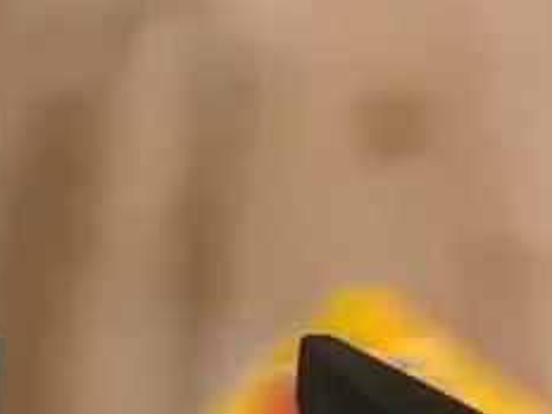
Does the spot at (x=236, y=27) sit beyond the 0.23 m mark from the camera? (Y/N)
Y.
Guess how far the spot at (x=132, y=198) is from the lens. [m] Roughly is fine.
0.31 m.
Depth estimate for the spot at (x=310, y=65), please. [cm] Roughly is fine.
37 cm.
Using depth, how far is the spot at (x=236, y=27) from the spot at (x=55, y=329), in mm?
177 mm.
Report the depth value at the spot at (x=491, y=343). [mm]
299 mm.
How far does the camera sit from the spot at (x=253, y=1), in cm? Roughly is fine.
39 cm.
